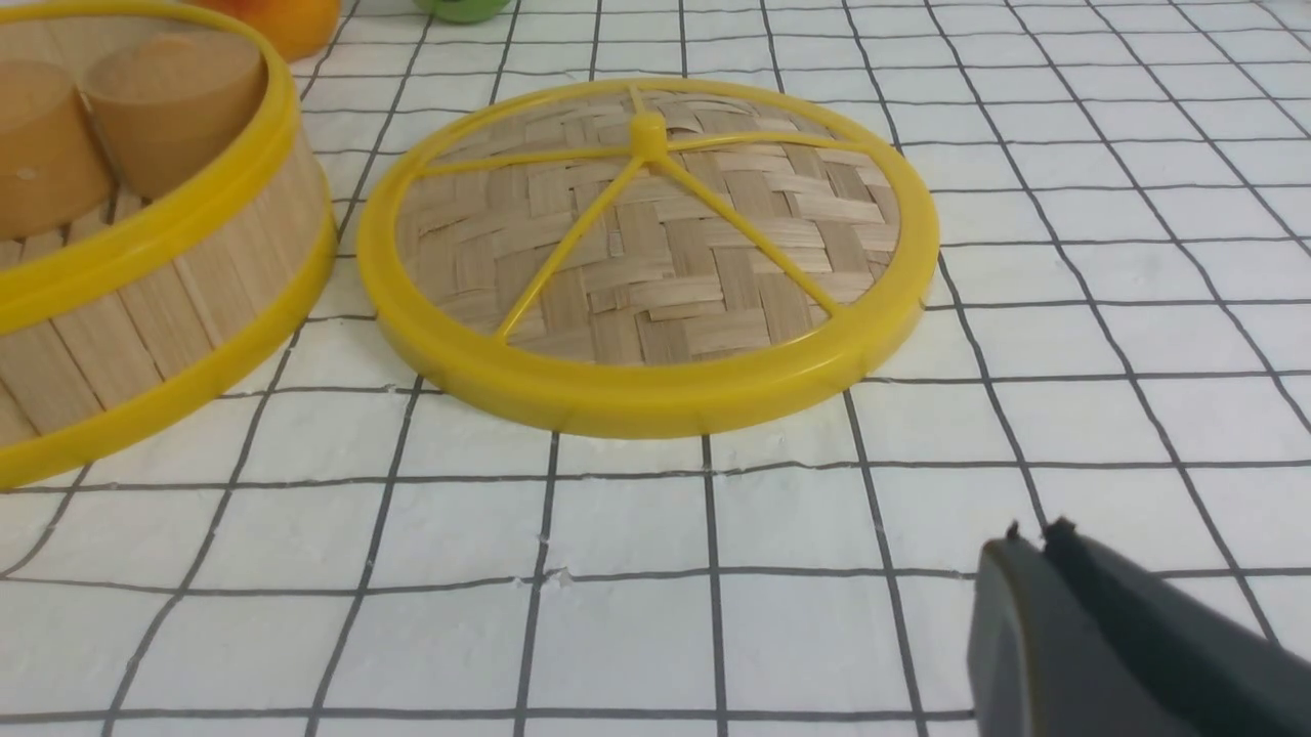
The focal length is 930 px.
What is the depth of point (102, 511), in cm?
28.7
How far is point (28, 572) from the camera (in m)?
0.271
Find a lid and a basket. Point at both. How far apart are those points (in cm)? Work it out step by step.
Lid: pixel (646, 255), depth ≈ 32.8 cm
Basket: pixel (155, 297), depth ≈ 29.0 cm
Offset in the image plane ≈ 15.3 cm
Depth offset = 32.8 − 29.0 = 3.8 cm
Straight-line distance = √(offset in the image plane² + depth offset²) = √(15.3² + 3.8²) = 15.8 cm
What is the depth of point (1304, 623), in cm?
24.8
